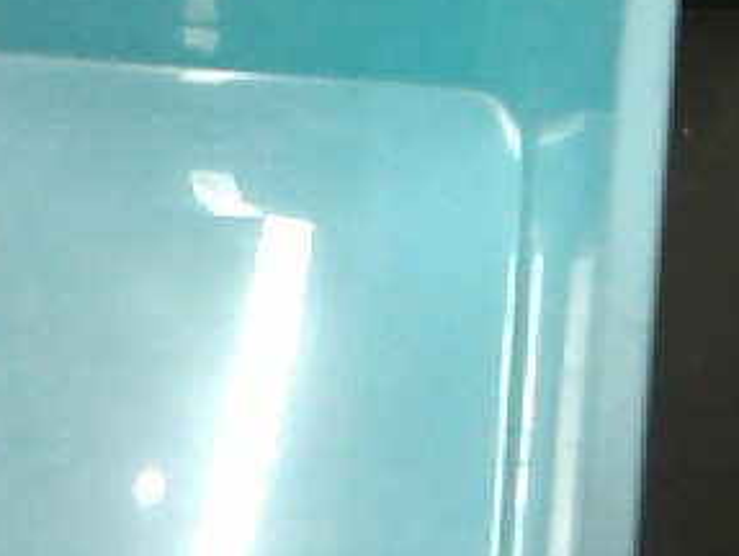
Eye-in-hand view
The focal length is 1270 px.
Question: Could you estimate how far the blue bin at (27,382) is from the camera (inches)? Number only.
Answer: 8.3

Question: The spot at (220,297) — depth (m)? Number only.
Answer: 0.210

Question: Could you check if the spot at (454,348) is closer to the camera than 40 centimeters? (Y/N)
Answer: Y

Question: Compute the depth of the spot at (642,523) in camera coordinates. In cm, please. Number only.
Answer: 54.2

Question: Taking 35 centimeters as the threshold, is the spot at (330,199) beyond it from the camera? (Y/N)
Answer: N

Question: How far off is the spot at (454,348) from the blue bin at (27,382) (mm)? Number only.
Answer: 67

